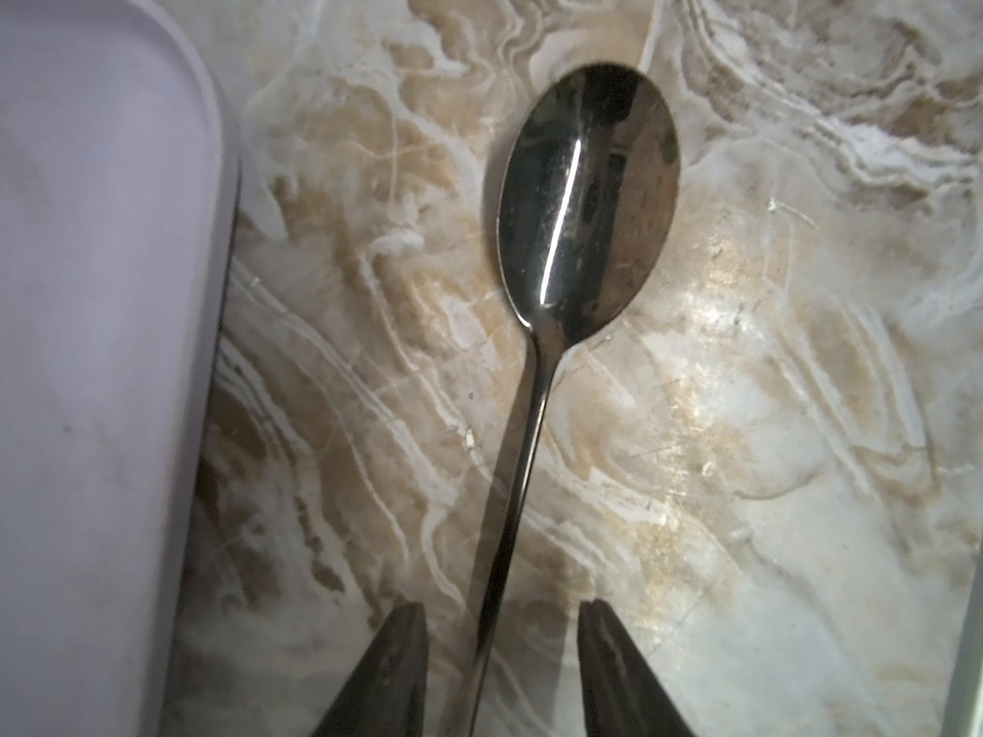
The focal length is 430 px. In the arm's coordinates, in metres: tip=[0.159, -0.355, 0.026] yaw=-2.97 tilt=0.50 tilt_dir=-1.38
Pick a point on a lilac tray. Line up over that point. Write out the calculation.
Lilac tray: at (68, 158)
Spot straight below the gripper: (509, 591)
Gap right in the image ≈ -0.105 m
Gap up in the image ≈ 0.099 m
Image right, in the arm's axes = (cos(yaw), sin(yaw)) = (cos(-2.97), sin(-2.97)) = (-0.985, -0.171)
Image up, in the arm's axes = (-sin(yaw), cos(yaw)) = (0.171, -0.985)
Move = gap right · image right + gap up · image up = -0.105 · (-0.985, -0.171) + 0.099 · (0.171, -0.985) = (0.120, -0.080) m
Goal = tip + move = (0.159, -0.355) + (0.120, -0.080) = (0.279, -0.435) m
Length of the move = √(0.120² + (-0.080)²) = 0.144 m
Lined up before the move (within 0.02 m)? 0.144 ≥ 0.02, so no
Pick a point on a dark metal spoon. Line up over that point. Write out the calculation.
Dark metal spoon: at (589, 190)
Spot straight below the gripper: (509, 591)
Gap right in the image ≈ 0.019 m
Gap up in the image ≈ 0.087 m
Image right, in the arm's axes = (cos(yaw), sin(yaw)) = (cos(-2.97), sin(-2.97)) = (-0.985, -0.171)
Image up, in the arm's axes = (-sin(yaw), cos(yaw)) = (0.171, -0.985)
Move = gap right · image right + gap up · image up = 0.019 · (-0.985, -0.171) + 0.087 · (0.171, -0.985) = (-0.004, -0.089) m
Goal = tip + move = (0.159, -0.355) + (-0.004, -0.089) = (0.155, -0.444) m
Length of the move = √((-0.004)² + (-0.089)²) = 0.089 m
Lined up before the move (within 0.02 m)? 0.089 ≥ 0.02, so no
